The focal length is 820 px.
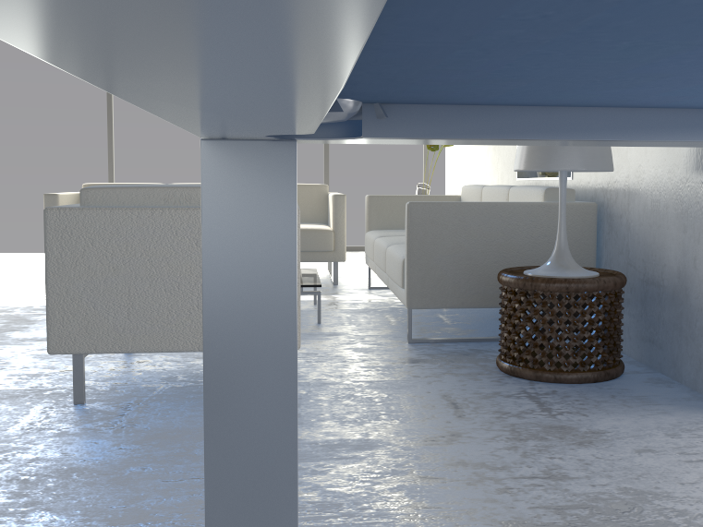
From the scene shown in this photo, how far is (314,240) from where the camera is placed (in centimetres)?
529

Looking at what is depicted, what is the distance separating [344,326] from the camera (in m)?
3.83

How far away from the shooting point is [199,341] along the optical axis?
2502 mm

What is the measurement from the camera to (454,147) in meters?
6.45

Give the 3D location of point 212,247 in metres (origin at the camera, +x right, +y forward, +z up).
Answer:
(-0.15, 0.89, 0.02)

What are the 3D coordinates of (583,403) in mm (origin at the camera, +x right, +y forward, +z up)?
(706, 2477, -427)

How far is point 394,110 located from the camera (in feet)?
2.81

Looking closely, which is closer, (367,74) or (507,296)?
(367,74)

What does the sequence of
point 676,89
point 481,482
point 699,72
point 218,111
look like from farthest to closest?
point 481,482
point 676,89
point 699,72
point 218,111

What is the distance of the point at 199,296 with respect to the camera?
249cm

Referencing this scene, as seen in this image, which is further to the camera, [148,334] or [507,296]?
[507,296]

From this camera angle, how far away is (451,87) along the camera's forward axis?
2.29ft

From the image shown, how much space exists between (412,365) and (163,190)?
1.11m

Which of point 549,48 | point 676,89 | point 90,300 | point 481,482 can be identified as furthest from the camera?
point 90,300

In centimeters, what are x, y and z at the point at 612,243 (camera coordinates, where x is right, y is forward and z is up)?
(106, 328, 8)

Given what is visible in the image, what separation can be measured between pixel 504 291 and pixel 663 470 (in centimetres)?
107

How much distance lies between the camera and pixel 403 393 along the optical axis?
8.57 feet

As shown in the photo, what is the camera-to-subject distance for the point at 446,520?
5.38 feet

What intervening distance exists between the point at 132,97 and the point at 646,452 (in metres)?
1.88

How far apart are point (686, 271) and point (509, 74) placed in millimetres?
2282

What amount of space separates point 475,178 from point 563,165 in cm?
306

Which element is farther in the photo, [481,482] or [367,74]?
[481,482]

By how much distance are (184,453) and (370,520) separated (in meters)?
0.61
